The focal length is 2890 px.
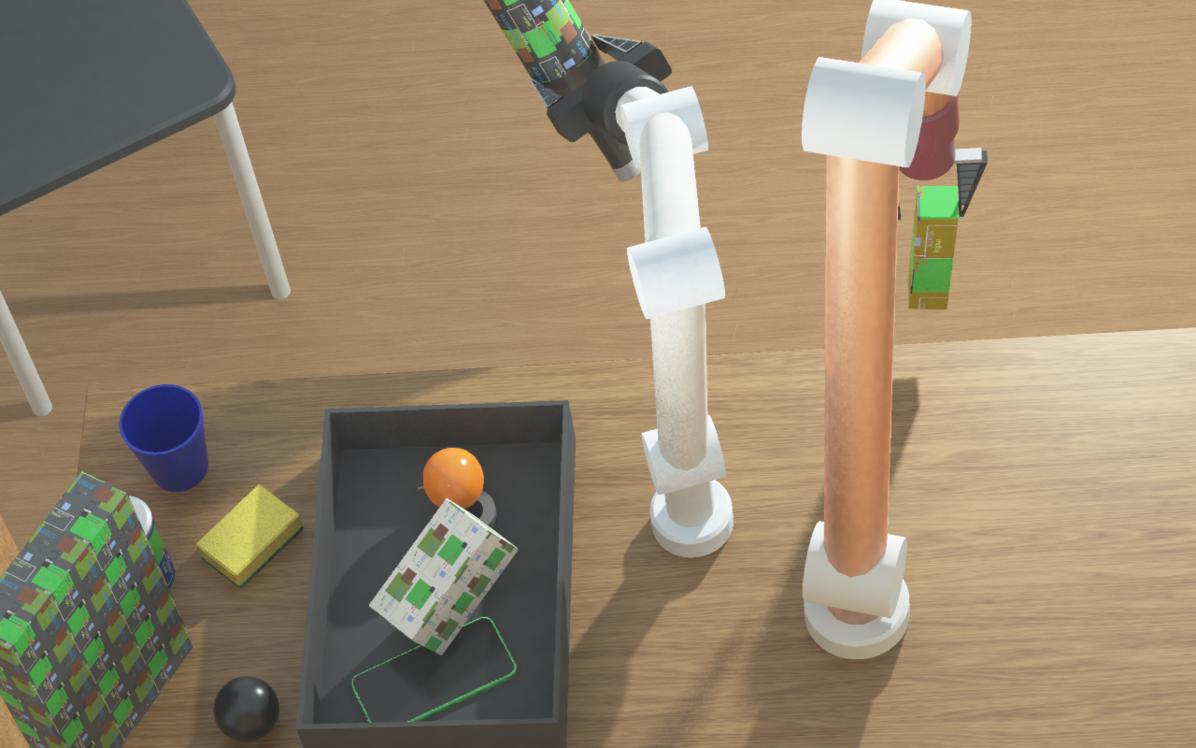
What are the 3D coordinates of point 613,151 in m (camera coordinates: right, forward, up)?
(0.017, 3.110, 0.240)

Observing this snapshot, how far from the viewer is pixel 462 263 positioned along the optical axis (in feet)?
13.794

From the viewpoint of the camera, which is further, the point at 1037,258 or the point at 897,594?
the point at 1037,258

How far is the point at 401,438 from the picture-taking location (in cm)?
310.5

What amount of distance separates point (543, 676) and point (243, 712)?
0.305 metres

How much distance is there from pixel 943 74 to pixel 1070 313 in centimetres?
143.2

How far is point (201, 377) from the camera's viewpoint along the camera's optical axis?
13.563ft

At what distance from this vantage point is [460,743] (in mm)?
2875

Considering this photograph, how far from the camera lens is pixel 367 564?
9.979ft

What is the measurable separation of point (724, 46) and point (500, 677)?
5.520ft

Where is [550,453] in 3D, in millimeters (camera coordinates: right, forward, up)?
(-51, 3098, -86)

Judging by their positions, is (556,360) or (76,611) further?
(556,360)

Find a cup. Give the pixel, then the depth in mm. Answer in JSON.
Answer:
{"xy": [167, 436], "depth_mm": 3138}

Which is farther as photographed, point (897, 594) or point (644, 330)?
point (644, 330)

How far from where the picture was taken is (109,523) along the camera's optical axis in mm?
2753

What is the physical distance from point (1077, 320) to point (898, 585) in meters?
1.255

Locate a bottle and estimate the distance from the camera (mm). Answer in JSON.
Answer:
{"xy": [559, 58], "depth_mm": 3031}

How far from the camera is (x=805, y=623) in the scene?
2950mm

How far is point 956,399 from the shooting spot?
3.091 metres
